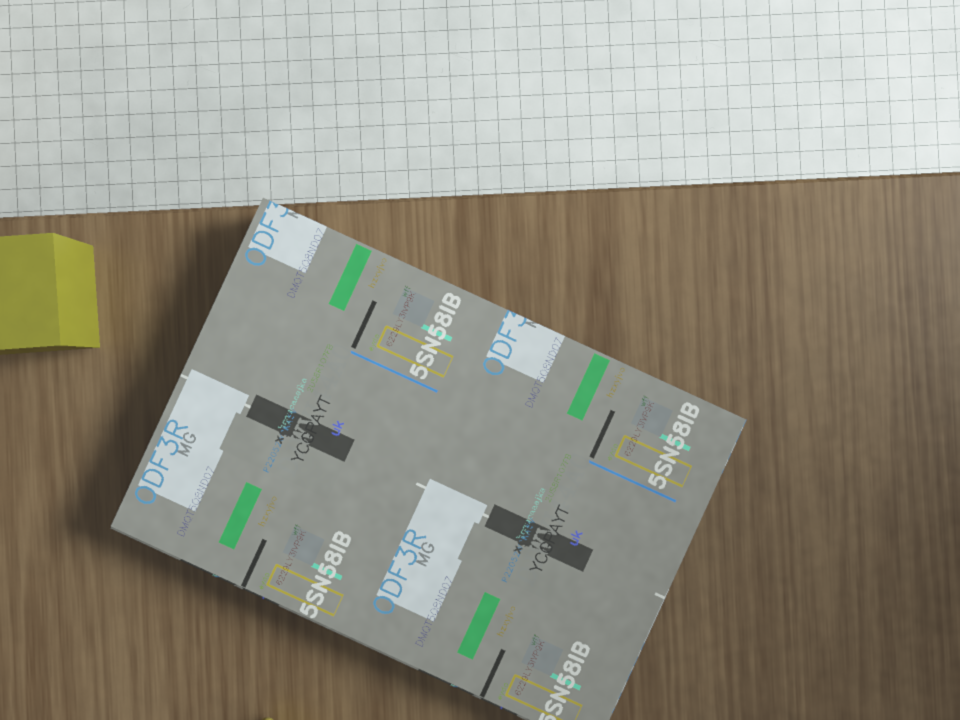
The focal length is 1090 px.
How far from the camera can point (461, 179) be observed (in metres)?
1.089

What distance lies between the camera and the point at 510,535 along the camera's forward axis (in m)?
0.418

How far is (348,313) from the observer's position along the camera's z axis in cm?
41.9

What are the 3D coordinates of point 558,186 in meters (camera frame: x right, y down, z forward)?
(0.078, -0.173, 1.089)

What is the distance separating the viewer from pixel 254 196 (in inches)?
42.86

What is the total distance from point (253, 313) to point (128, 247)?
0.227 ft

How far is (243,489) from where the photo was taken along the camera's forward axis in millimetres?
418

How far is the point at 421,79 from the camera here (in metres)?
1.090

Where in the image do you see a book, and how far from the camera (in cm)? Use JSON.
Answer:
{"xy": [427, 472], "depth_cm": 41.8}

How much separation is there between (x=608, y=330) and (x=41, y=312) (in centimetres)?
21.9

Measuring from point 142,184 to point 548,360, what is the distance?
2.567ft

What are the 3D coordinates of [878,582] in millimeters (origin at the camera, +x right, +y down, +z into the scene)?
(163, 91, 445)

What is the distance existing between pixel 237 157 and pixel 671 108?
1.433 ft

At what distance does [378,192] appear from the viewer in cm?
108.9

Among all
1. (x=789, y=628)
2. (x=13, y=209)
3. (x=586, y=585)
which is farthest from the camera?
(x=13, y=209)

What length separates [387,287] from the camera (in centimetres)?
41.9

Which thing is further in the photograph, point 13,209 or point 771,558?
point 13,209

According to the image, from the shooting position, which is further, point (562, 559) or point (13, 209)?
point (13, 209)
